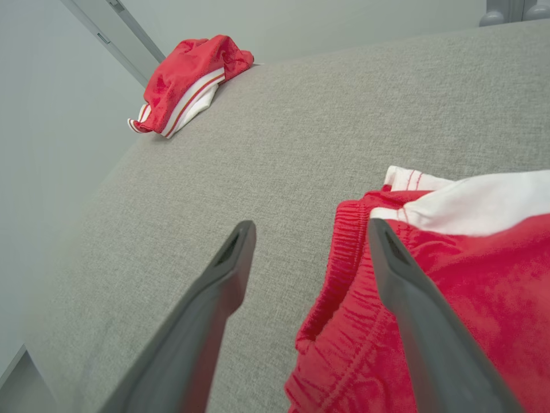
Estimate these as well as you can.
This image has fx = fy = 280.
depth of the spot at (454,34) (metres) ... 0.265
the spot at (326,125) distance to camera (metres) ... 0.257
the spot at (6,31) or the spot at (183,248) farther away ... spot at (6,31)
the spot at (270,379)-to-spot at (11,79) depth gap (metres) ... 0.582
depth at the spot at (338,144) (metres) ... 0.235
